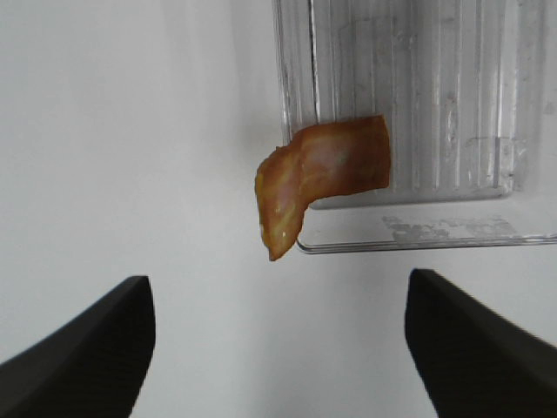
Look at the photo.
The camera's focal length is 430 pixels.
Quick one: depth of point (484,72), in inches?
9.2 inches
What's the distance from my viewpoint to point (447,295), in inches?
3.9 inches
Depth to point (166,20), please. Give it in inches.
9.4 inches
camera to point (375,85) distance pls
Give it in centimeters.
24.0 centimeters
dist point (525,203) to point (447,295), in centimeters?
18.4 centimeters
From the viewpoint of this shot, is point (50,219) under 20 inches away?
yes
